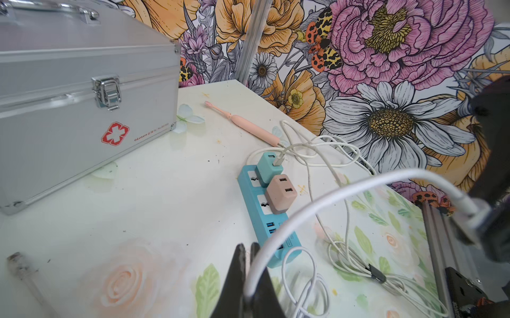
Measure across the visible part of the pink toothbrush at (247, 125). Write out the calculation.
Physical size ≈ 22.4 cm
Opposite edges: (205, 102), (278, 143)
Size in pixels = √((278 − 205)² + (143 − 102)²) = 84 px
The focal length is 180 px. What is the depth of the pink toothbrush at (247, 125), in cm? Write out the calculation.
Depth = focal length × physical size / size in pixels = 180 × 22.4 / 84 = 48.0 cm
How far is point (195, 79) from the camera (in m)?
0.58
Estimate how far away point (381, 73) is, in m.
0.49
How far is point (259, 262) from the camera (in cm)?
7.4
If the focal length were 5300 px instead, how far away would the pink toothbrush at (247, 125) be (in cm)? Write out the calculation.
Depth = focal length × physical size / size in pixels = 5300 × 22.4 / 84 = 1413.3 cm
